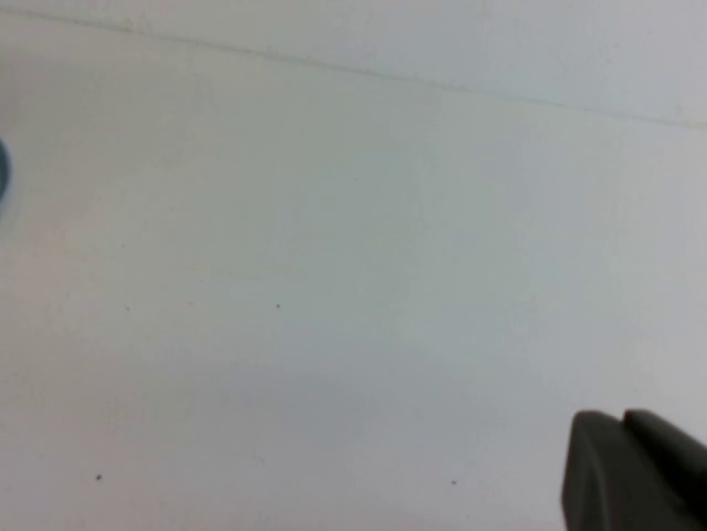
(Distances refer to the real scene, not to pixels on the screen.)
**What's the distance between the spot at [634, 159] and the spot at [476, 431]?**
Straight line: 32.6 cm.

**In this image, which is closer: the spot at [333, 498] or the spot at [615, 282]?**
Pretty sure it's the spot at [333, 498].

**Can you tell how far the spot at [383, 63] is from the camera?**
Close to 55.5 cm.

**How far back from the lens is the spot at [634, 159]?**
About 52.5 cm.

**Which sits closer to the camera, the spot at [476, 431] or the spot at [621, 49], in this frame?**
the spot at [476, 431]

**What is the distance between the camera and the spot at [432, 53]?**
It's about 55.0 cm away.

